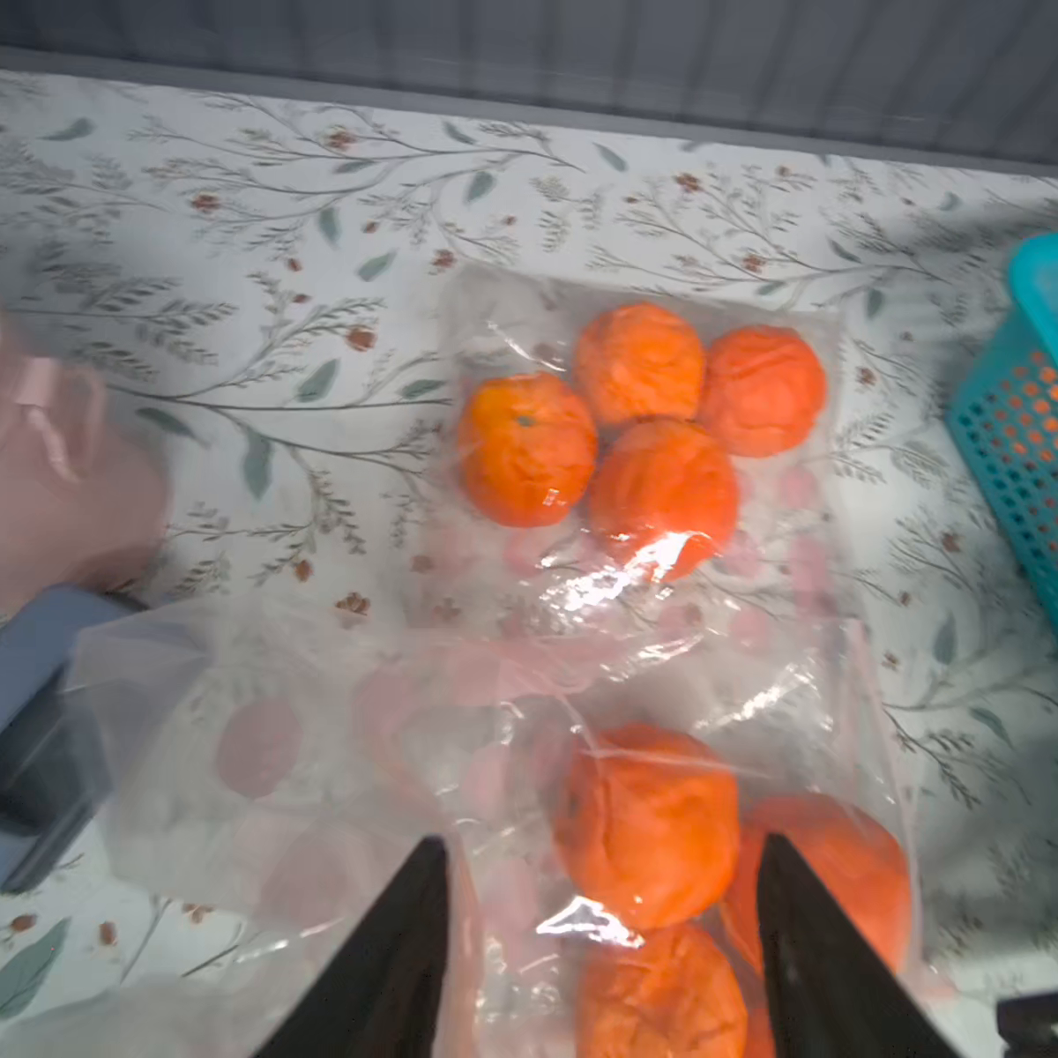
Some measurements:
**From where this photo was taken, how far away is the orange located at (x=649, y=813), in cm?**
21.7

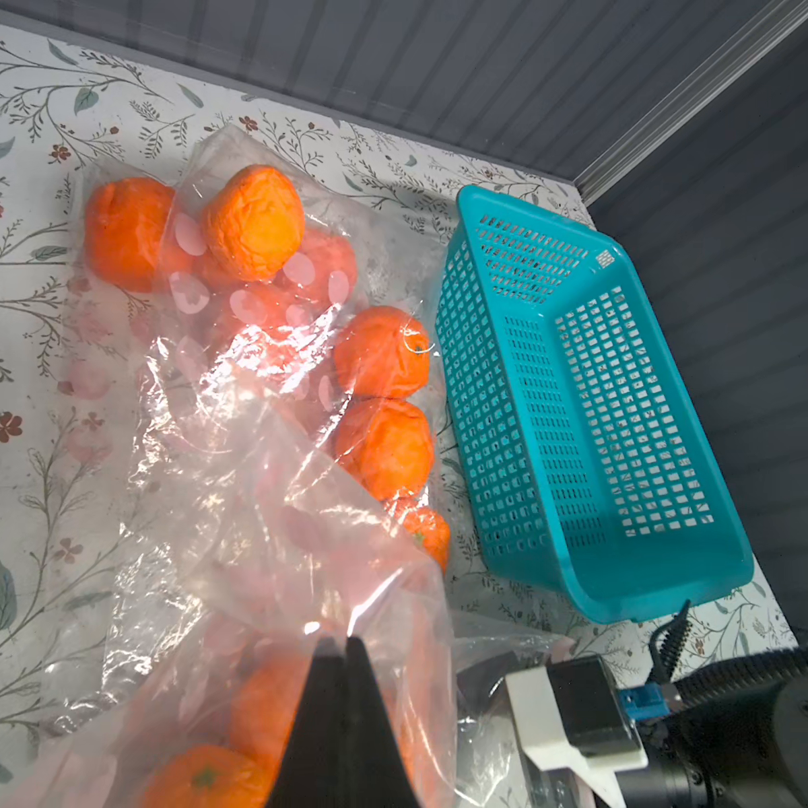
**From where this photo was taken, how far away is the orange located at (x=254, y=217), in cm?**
26.3

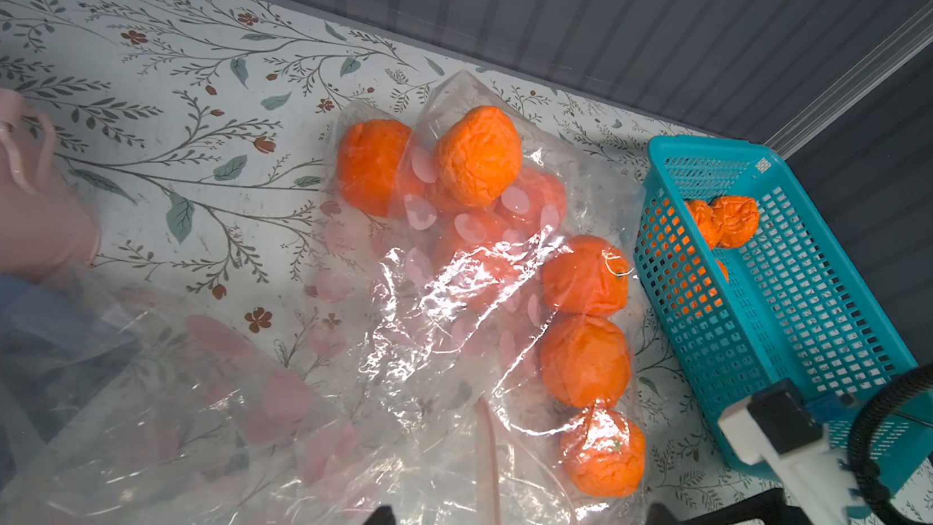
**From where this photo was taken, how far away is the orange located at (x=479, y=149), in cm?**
25.4

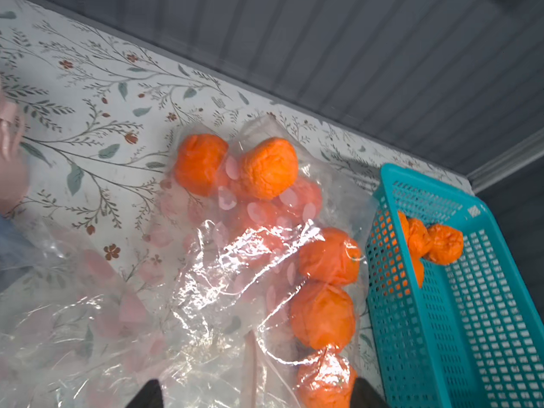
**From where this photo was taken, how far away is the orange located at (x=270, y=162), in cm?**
29.6

